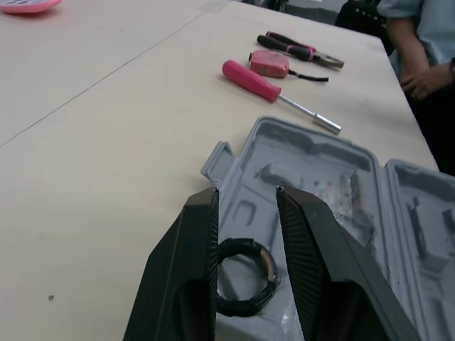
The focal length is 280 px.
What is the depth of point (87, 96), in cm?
31.4
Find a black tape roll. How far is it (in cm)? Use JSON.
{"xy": [245, 246], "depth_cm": 17.7}
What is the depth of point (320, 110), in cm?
37.7
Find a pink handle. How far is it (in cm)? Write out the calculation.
Location: (242, 76)
Edge pixels: (245, 89), (254, 73)
Apparent size = sqrt((254 - 245)**2 + (89 - 73)**2) = 18 px
Actual size ~ 2.4 cm
Depth = focal length * actual size / apparent size = 280 * 2.4 / 18 = 37.3 cm
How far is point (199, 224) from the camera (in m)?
0.071
